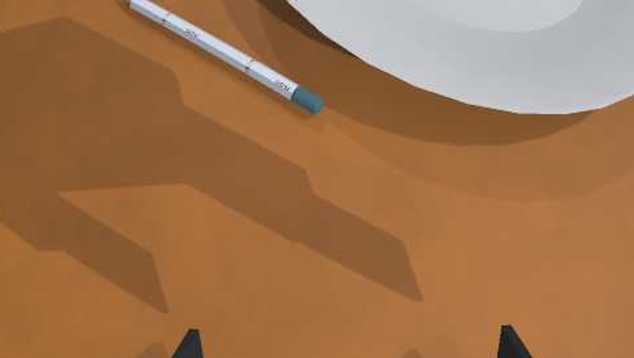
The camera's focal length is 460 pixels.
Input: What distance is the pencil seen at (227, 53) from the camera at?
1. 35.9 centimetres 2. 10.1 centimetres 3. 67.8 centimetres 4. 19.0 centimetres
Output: 4.
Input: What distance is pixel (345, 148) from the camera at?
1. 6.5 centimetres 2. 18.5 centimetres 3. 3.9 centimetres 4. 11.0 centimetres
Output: 2.
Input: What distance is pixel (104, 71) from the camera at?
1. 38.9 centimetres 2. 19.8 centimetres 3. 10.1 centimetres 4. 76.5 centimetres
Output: 2.
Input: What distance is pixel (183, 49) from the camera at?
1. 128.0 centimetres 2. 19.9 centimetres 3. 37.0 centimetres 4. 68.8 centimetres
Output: 2.
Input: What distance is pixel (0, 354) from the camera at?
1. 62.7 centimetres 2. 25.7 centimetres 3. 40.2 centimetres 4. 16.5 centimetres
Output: 4.
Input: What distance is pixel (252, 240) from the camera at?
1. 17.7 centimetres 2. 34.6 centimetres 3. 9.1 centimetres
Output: 1.
